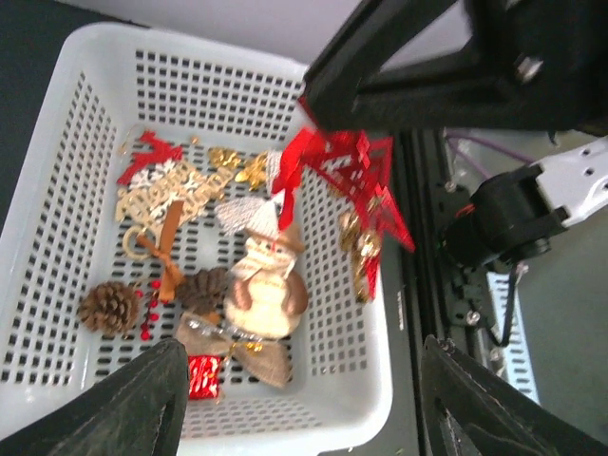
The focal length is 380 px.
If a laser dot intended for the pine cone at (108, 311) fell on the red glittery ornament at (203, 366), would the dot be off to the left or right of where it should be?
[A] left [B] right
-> [B]
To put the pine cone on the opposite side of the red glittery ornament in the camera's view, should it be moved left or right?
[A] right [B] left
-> [A]
